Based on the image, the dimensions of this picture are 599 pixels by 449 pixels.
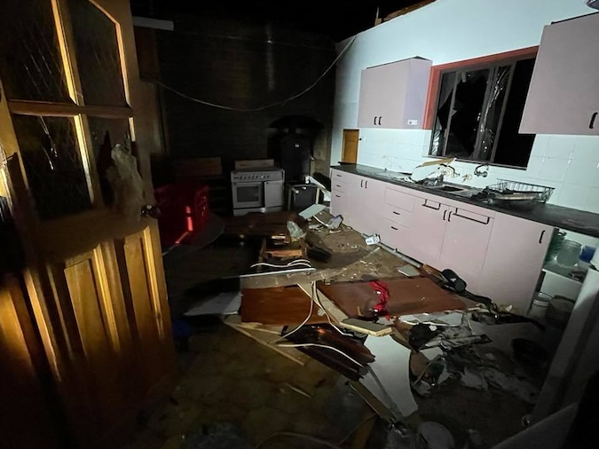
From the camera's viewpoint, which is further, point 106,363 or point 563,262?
point 563,262

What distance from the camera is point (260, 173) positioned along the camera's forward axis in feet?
15.7

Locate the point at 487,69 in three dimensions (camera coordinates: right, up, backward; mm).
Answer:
(1938, 1596, -3135)

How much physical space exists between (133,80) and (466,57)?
337cm

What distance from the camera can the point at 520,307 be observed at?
2.36 meters

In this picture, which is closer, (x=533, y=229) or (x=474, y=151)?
(x=533, y=229)

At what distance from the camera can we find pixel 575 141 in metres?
2.43

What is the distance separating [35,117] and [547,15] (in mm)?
3622

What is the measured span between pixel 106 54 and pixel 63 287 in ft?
3.10

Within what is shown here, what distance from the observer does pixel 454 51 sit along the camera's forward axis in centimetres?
335

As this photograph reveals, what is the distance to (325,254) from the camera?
11.2 feet

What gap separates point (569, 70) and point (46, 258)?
3290 mm

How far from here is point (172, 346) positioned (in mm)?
1704

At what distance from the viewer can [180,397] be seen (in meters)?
1.68

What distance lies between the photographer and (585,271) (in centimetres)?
220

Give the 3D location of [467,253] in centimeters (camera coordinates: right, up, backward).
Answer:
(152, -26, -273)

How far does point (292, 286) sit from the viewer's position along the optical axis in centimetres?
280

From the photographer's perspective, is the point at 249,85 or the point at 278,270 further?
the point at 249,85

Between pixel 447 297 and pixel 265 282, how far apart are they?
5.39ft

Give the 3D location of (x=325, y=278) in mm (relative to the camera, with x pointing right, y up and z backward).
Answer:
(256, -540, -2979)

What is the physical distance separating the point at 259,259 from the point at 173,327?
131 cm

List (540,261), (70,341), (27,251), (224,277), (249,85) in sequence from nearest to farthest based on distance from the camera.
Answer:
(27,251) < (70,341) < (540,261) < (224,277) < (249,85)

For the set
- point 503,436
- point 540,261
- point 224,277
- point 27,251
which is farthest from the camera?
point 224,277
